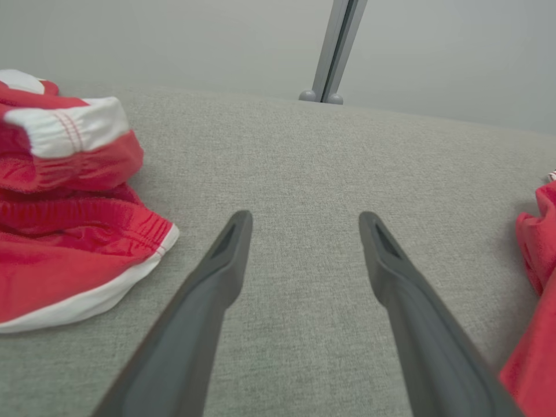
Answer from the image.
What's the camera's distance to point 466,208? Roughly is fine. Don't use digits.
two hundred fifty millimetres
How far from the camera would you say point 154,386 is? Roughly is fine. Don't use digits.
fifty-eight millimetres
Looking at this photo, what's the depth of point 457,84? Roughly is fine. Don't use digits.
six hundred sixty-nine millimetres
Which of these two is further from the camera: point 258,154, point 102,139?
point 258,154
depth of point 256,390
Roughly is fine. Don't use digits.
one hundred forty-six millimetres
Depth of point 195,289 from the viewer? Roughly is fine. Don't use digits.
seventy-six millimetres
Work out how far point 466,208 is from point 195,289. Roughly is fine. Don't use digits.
two hundred sixty-six millimetres
